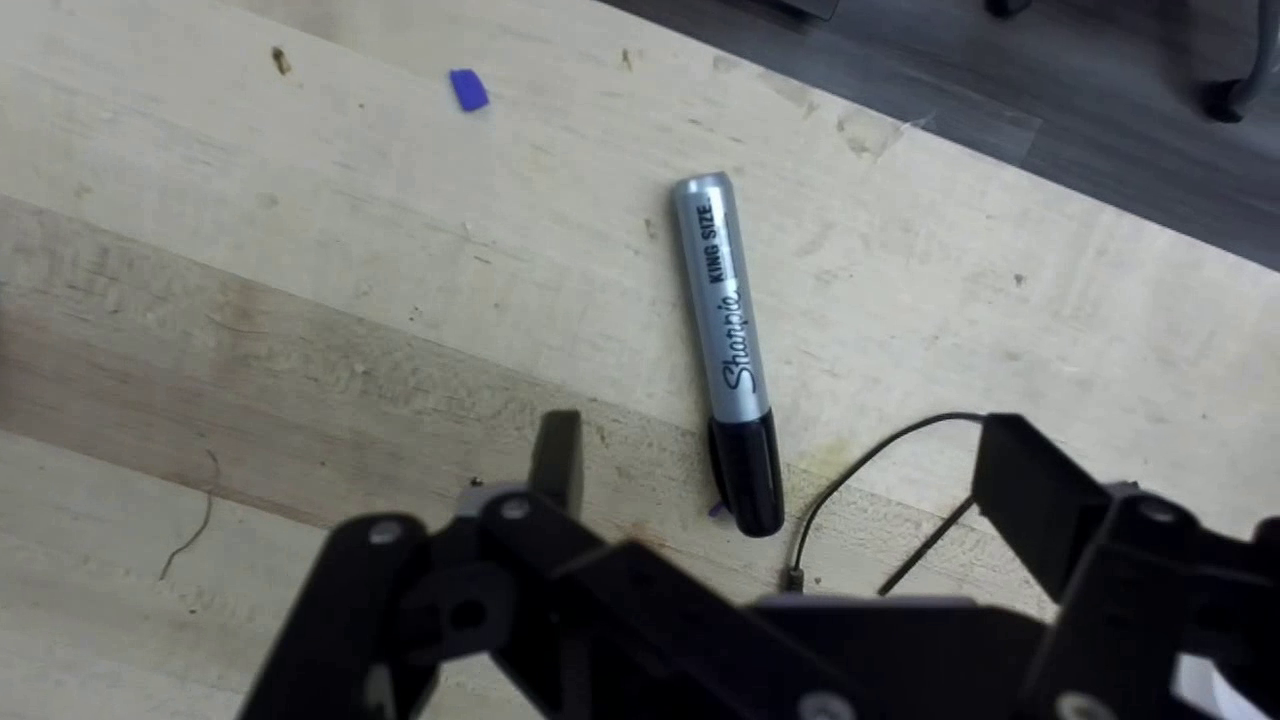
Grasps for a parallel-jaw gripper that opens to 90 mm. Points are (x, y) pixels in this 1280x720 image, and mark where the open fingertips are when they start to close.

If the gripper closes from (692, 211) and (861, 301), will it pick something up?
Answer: No

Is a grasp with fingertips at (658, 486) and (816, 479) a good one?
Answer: No

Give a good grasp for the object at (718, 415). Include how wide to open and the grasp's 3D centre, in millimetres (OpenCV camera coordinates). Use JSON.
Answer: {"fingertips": [[674, 367], [786, 350]], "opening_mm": 43, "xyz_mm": [33, -1, 280]}

